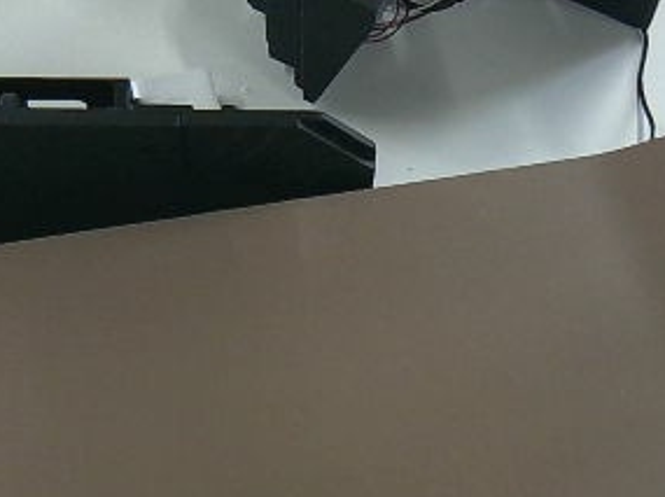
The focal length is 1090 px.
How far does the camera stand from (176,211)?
0.661m

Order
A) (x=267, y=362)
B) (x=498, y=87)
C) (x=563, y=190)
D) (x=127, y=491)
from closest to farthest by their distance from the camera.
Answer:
(x=127, y=491), (x=267, y=362), (x=563, y=190), (x=498, y=87)

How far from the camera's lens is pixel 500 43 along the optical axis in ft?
2.686

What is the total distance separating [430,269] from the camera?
613 millimetres

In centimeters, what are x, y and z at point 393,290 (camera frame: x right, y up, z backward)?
(3.4, -2.3, -60.6)

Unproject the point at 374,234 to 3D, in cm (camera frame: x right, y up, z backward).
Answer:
(2.4, 0.8, -62.2)

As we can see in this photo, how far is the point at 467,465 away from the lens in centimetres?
56.3

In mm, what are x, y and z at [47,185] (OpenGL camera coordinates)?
(-161, 35, -637)

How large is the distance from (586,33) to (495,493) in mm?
410

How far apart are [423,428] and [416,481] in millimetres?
30

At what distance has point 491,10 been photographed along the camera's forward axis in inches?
32.77

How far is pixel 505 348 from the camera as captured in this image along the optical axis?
59.3cm

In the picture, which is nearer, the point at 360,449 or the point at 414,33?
the point at 360,449

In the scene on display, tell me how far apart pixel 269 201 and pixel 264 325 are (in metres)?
0.093

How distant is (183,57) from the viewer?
2.610 ft

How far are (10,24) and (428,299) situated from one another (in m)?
0.387

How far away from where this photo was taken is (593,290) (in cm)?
61.2

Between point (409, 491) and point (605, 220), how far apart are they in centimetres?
20.2

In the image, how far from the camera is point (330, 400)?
22.66 inches

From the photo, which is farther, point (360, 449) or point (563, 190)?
point (563, 190)

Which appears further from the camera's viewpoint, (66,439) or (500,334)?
(500,334)

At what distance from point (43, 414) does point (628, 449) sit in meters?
0.310

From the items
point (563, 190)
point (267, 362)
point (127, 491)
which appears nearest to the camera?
point (127, 491)
